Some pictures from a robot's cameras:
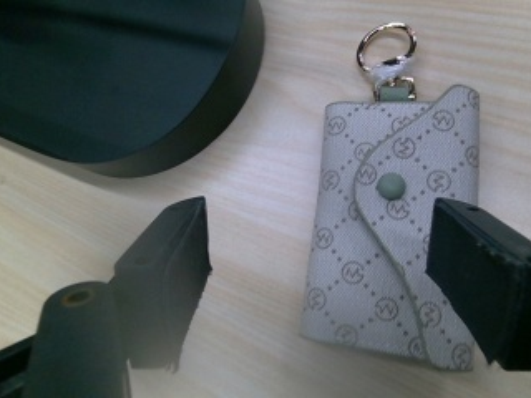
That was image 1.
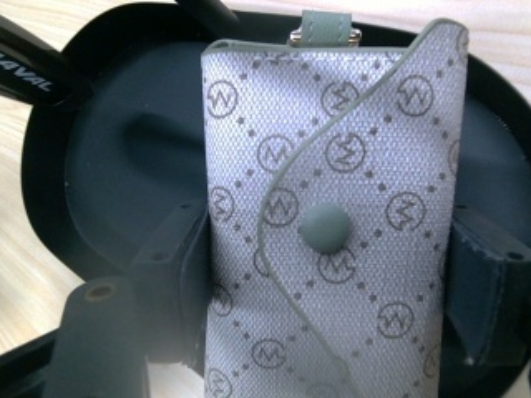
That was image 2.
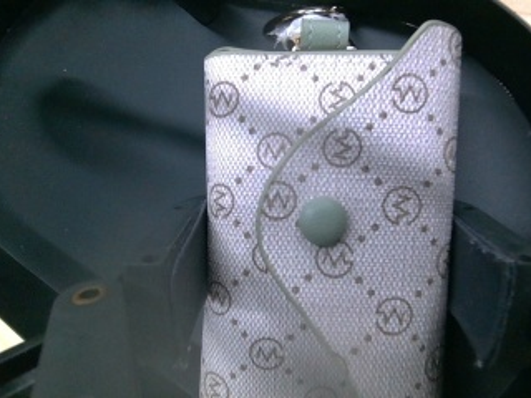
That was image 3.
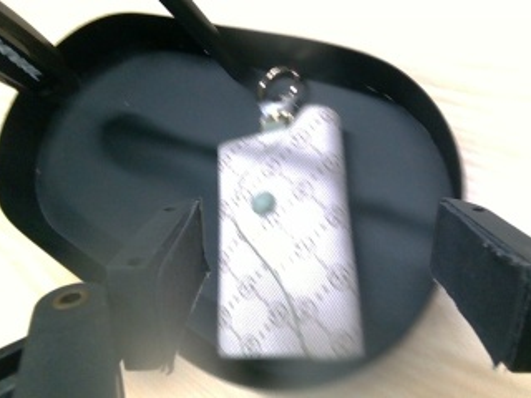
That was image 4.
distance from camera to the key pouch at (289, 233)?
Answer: 5.9 in
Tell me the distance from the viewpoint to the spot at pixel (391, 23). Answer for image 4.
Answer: 7.5 in
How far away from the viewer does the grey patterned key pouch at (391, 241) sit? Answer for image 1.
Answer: 5.1 in
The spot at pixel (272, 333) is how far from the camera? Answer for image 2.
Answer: 3.2 in
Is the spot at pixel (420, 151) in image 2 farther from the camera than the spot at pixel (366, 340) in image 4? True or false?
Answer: False
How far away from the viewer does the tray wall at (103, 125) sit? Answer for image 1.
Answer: 8.5 in
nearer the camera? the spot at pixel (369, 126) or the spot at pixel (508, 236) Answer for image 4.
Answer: The spot at pixel (508, 236)
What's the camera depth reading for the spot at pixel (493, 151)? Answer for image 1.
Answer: 5.9 in
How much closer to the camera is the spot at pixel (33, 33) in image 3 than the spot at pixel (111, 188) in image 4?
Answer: 1.4 in
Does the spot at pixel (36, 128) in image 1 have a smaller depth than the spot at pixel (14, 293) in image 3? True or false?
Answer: False
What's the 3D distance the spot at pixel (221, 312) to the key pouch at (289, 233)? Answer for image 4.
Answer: 1.8 in
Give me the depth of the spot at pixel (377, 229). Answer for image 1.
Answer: 5.2 in
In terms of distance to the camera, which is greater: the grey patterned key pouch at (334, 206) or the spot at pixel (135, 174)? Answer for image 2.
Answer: The spot at pixel (135, 174)
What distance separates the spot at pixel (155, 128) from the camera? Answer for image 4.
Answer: 9.3 in
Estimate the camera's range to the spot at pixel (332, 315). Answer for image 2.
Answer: 3.1 in
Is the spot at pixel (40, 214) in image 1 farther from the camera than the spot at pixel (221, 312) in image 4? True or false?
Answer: True
